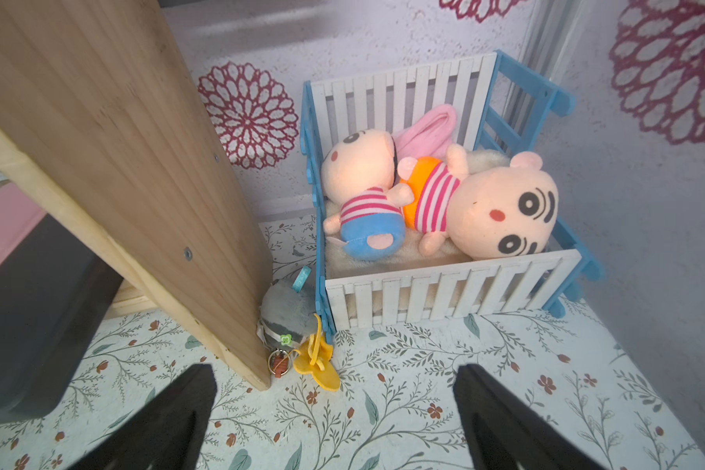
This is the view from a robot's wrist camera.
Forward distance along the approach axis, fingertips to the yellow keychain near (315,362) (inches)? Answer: 5.8
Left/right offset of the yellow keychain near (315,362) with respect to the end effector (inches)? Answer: left by 0.9
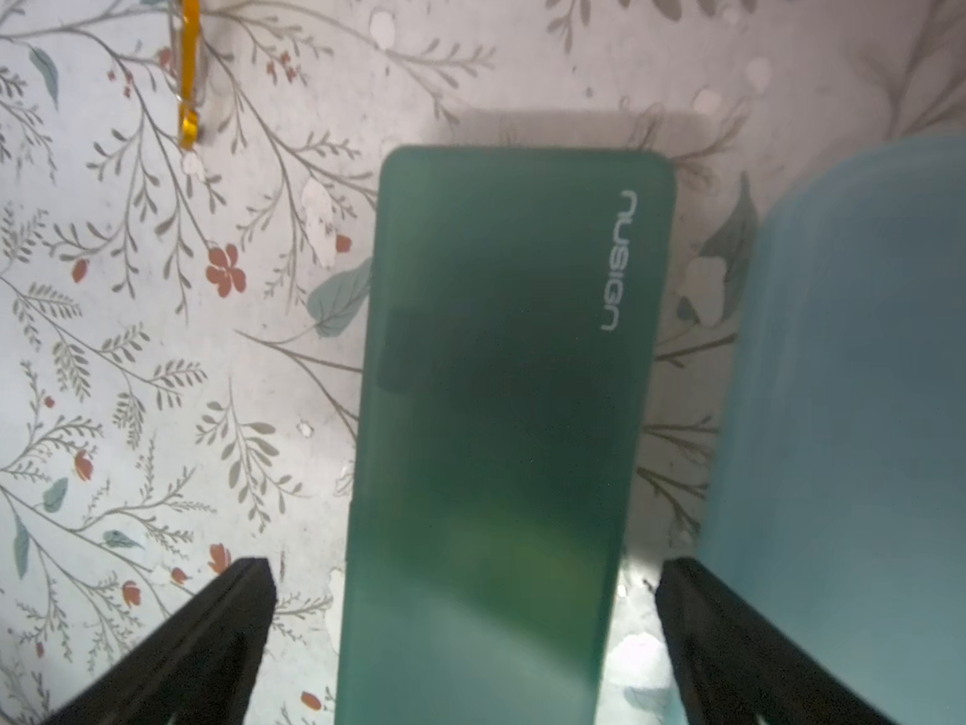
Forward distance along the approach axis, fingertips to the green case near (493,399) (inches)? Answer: 1.0
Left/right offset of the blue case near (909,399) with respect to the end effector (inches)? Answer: right by 3.9
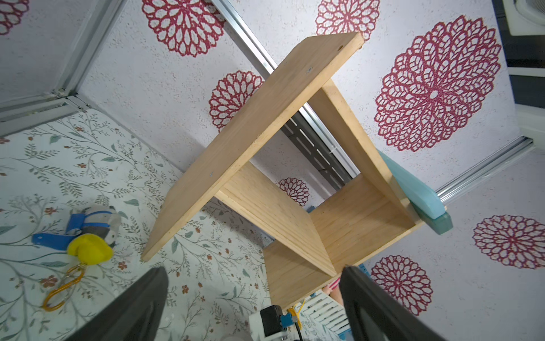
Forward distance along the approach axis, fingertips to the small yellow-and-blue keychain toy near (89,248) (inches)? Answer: 5.6
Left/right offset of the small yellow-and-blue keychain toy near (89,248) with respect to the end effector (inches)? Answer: left by 9.9
